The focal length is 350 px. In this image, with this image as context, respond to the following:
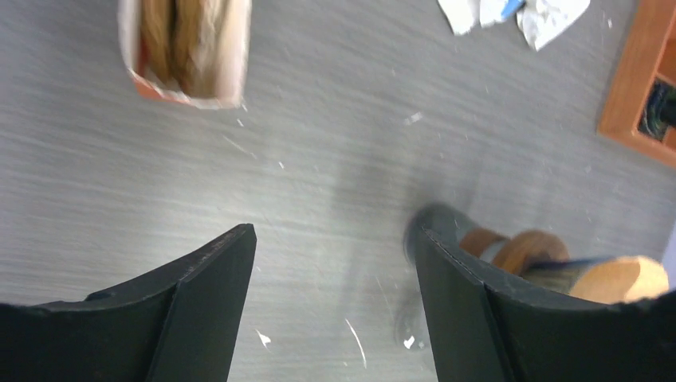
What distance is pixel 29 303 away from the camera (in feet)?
0.914

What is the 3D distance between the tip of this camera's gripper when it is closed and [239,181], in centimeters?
20.1

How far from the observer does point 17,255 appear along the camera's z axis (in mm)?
269

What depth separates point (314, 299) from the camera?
15.14 inches

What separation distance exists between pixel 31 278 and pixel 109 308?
309 millimetres

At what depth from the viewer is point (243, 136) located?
0.320 metres

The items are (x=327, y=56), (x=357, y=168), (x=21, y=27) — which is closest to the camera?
(x=21, y=27)

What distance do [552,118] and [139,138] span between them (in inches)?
20.09

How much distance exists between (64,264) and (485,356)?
333mm

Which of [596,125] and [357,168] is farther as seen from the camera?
[596,125]

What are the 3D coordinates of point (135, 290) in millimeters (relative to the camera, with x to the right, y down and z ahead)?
(-45, 22, 77)

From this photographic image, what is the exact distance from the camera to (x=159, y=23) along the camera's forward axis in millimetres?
194

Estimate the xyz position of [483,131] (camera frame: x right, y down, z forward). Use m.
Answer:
(0.184, -0.078, 0.434)

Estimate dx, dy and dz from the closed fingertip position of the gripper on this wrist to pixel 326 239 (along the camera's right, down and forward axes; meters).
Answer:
(-0.010, 0.033, 0.226)

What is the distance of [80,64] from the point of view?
0.262 m

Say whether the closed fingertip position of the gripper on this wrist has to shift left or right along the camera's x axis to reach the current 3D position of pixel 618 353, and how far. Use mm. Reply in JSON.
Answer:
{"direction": "right", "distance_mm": 40}

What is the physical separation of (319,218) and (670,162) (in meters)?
0.649

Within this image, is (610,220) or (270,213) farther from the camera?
(610,220)

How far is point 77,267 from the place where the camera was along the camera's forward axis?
287 mm

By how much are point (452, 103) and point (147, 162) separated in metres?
0.330

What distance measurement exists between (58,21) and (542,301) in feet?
1.121

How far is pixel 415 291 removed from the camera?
441mm

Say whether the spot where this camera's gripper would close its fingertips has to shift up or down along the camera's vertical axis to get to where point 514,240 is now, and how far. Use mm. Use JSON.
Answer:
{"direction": "down", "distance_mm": 23}

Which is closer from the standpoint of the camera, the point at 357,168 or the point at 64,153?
the point at 64,153

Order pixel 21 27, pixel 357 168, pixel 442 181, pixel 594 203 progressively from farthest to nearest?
pixel 594 203
pixel 442 181
pixel 357 168
pixel 21 27

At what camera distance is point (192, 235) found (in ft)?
1.047

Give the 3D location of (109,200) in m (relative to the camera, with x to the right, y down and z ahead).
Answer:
(-0.192, 0.006, 0.287)
